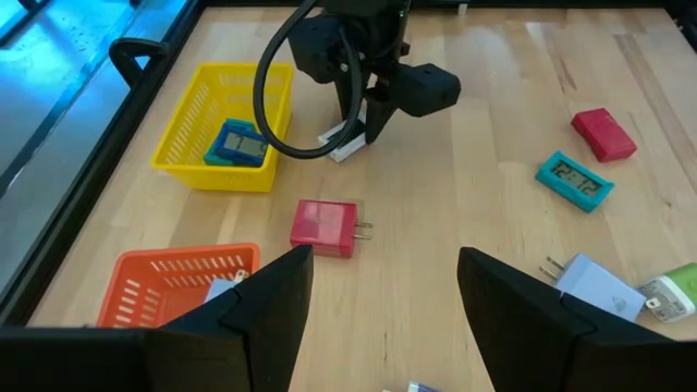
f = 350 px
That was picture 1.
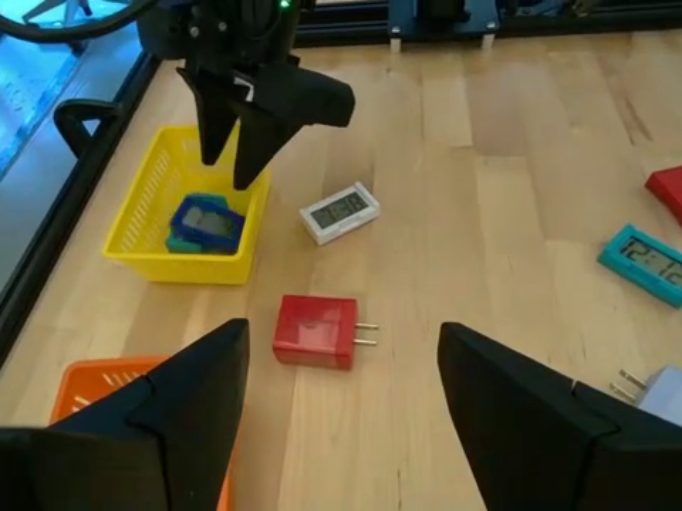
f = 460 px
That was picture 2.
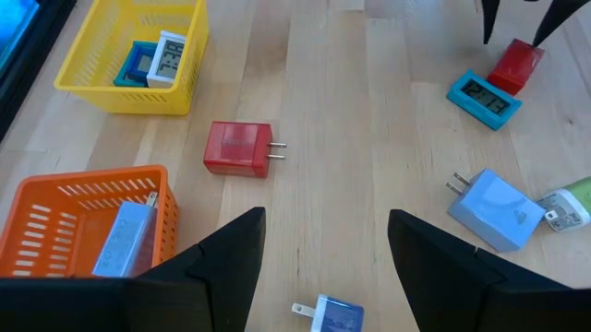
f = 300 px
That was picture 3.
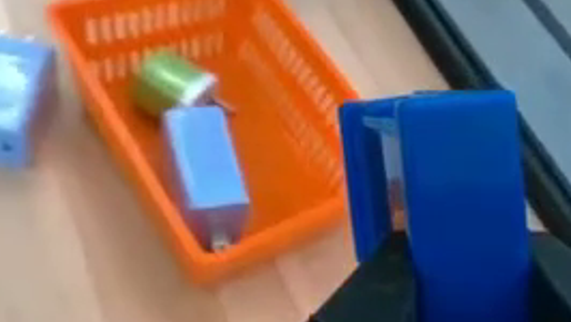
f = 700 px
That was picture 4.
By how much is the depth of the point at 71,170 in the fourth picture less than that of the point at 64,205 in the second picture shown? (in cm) 6.7cm.
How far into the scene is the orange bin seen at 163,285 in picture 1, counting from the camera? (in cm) 30.5cm.
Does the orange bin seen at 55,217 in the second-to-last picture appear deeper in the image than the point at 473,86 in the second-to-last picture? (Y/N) N.
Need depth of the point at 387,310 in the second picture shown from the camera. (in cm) 35.8cm.
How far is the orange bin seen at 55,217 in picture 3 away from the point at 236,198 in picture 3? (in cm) 14.8cm.
